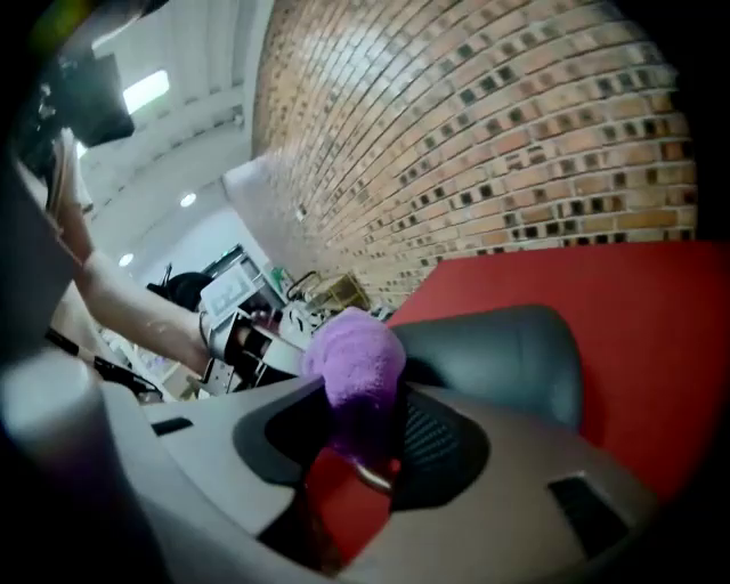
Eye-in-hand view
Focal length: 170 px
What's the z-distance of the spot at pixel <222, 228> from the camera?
It's roughly 429.1 cm from the lens.
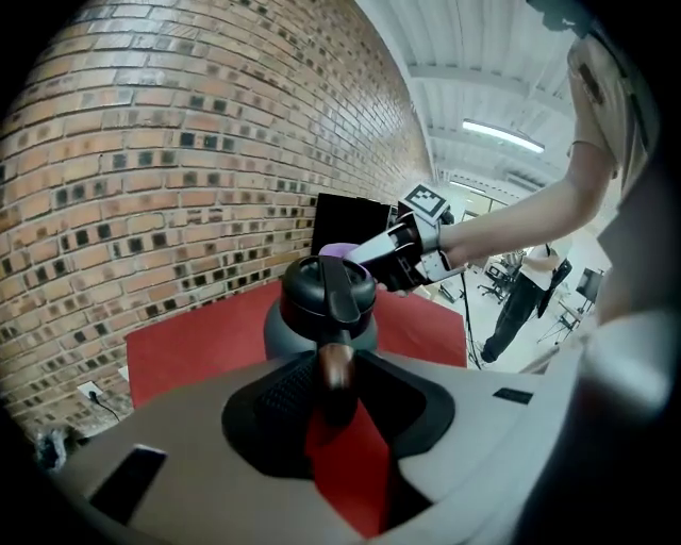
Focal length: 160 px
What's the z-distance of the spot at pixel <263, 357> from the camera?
It's roughly 26.7 cm from the lens.
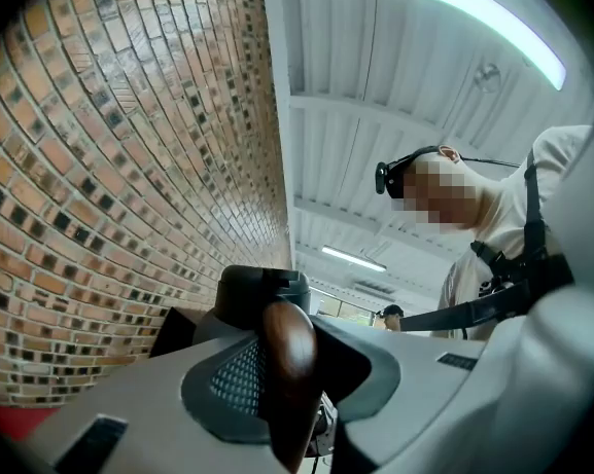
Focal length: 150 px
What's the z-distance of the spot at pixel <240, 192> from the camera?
It's roughly 97.8 cm from the lens.
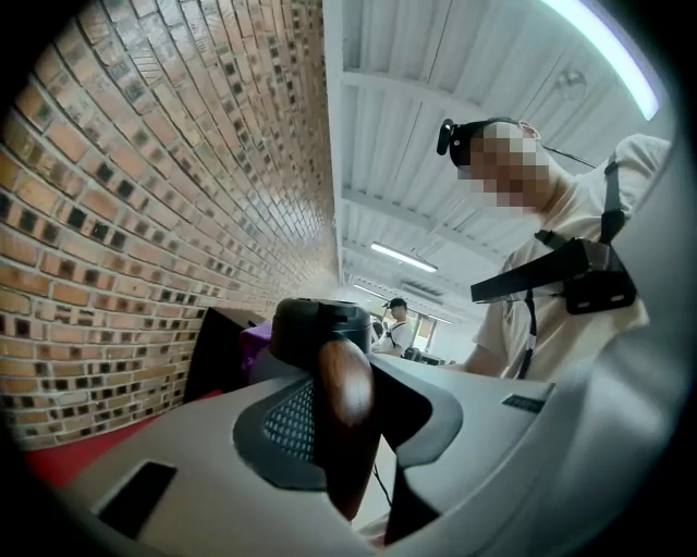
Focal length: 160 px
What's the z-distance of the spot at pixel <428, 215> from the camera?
It's roughly 217.7 cm from the lens.
